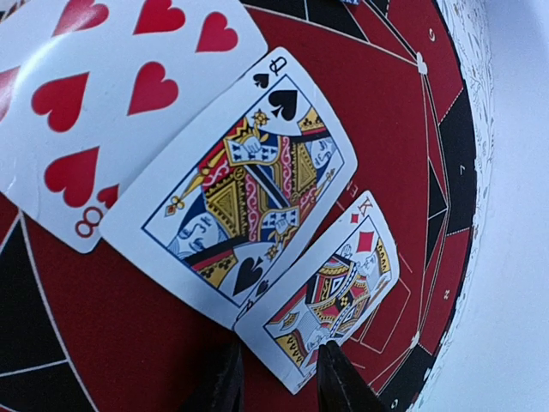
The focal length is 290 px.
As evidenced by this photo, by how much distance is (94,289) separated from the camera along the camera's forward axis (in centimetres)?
6.5

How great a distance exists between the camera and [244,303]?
9.1cm

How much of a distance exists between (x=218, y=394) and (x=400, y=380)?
0.652 ft

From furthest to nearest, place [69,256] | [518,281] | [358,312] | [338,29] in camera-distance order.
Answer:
1. [518,281]
2. [358,312]
3. [338,29]
4. [69,256]

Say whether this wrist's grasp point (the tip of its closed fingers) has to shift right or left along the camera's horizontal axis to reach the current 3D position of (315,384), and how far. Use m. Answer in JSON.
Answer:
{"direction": "right", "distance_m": 0.018}

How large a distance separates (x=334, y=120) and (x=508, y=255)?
32.8 cm

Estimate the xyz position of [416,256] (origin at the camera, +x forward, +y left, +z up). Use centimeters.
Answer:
(17.3, -9.1, -3.3)

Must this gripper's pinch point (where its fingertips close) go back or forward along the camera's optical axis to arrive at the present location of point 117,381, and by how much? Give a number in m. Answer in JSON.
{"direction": "back", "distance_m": 0.024}

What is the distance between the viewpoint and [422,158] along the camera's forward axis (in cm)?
16.6

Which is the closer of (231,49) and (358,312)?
(231,49)

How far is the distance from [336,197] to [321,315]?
0.05 meters

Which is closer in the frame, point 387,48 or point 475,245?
point 387,48

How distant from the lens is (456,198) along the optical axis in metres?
0.22

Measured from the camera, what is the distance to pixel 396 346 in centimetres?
17.6

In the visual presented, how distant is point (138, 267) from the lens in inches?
2.71

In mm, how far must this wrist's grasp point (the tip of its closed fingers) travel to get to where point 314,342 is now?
28

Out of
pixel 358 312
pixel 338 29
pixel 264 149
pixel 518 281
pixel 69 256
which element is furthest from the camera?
pixel 518 281

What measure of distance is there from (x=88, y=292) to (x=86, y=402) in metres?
0.04

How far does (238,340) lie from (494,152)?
40.3cm

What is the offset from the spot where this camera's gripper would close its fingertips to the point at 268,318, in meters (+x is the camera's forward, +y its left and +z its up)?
(0.005, 0.004, 0.012)

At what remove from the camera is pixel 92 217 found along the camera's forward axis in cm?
6.2

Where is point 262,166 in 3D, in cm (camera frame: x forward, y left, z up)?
(9.0, 0.4, 1.2)

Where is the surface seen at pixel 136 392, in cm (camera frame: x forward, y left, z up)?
(7.3, 4.4, -6.0)

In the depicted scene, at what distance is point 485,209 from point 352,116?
304 mm

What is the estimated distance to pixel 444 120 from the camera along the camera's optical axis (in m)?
0.19

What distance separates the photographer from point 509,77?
12.37 inches
